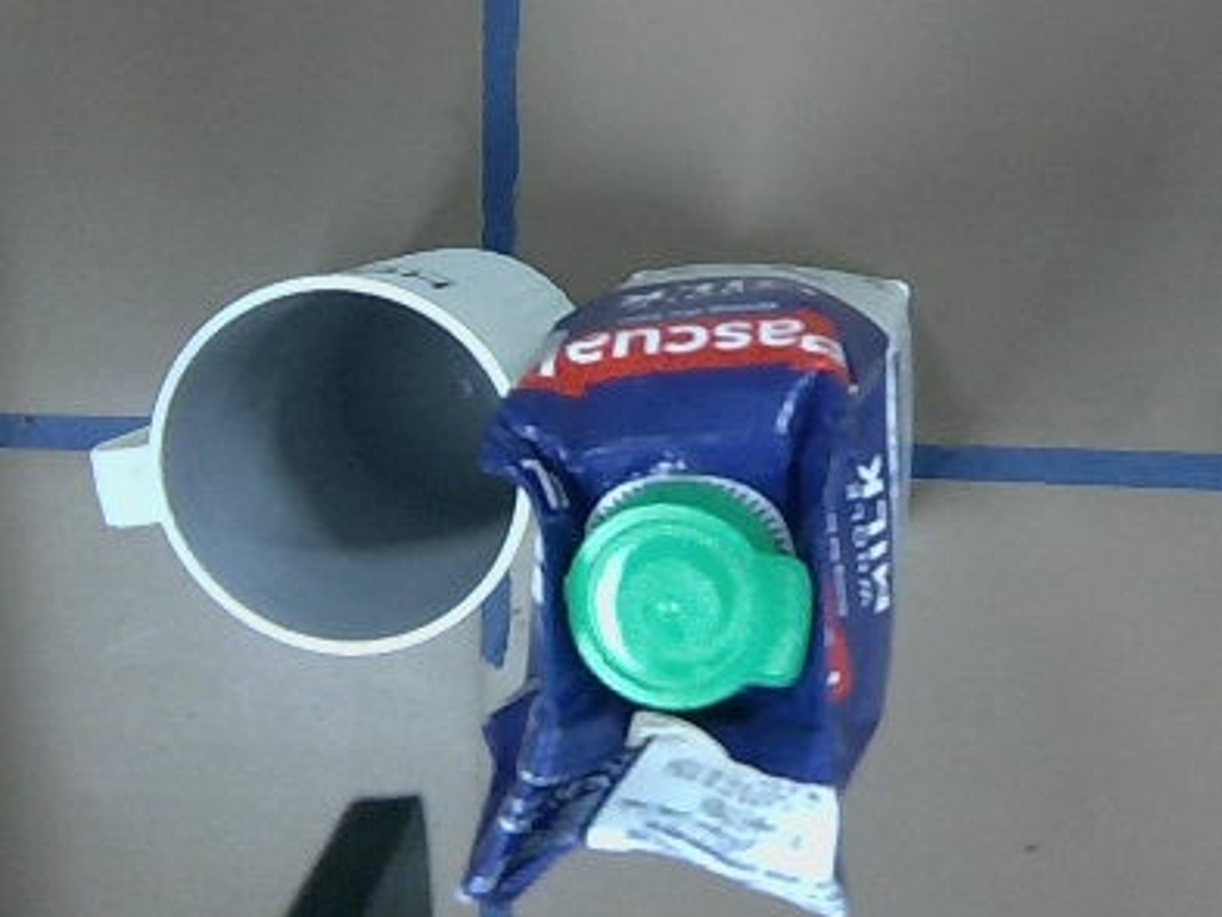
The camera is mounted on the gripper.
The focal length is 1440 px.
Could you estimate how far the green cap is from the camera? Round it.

20 centimeters.

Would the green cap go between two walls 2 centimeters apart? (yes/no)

No.

